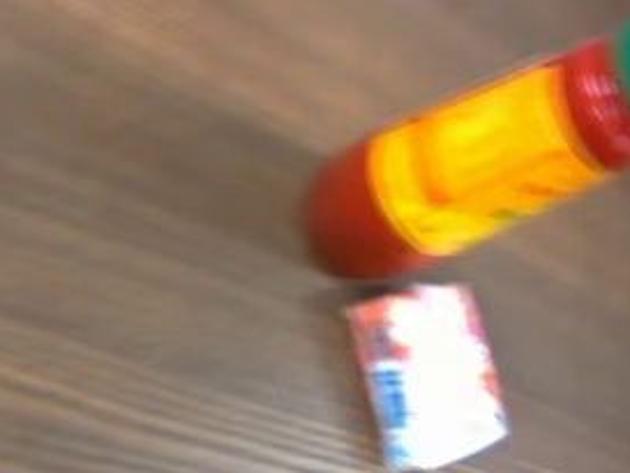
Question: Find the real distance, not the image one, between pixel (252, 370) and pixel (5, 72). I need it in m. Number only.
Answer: 0.146

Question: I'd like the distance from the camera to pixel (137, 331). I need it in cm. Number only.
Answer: 26.6

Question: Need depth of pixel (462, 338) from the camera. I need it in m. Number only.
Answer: 0.344

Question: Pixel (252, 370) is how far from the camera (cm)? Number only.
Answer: 29.7

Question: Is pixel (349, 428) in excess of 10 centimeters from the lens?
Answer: yes

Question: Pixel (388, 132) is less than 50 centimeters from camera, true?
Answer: yes

